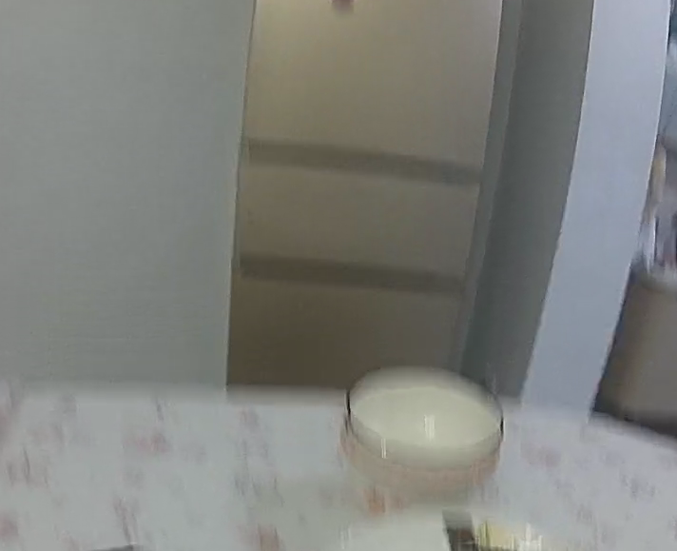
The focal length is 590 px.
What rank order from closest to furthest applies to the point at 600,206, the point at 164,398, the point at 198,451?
the point at 198,451
the point at 164,398
the point at 600,206

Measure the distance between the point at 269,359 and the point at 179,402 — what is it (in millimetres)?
733

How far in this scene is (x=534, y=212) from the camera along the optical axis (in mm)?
1527

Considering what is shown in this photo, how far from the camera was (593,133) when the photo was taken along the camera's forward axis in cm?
132.4

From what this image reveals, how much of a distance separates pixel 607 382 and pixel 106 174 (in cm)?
160.5

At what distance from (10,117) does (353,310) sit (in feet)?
3.937

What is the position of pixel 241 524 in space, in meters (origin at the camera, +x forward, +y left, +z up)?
(0.395, 0.071, -0.180)

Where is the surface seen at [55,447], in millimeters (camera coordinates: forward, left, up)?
(455, 250, -143)

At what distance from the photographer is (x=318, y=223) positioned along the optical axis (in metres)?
1.238

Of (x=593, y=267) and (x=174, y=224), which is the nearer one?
(x=593, y=267)

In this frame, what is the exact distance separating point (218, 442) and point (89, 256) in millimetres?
1371

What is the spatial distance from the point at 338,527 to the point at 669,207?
188.6 cm

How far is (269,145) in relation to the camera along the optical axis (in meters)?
1.187

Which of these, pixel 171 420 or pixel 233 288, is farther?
pixel 233 288

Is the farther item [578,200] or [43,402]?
[578,200]

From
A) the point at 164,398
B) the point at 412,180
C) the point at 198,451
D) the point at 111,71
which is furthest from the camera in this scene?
the point at 111,71

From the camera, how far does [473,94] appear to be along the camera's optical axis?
1205 mm

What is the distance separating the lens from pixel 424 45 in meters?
1.167

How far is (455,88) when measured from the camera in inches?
47.13

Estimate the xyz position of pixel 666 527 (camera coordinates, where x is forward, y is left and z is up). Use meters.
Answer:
(0.449, -0.314, -0.217)

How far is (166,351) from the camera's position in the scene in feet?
5.917

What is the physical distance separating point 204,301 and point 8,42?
3.445ft

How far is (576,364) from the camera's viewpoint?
4.843 feet
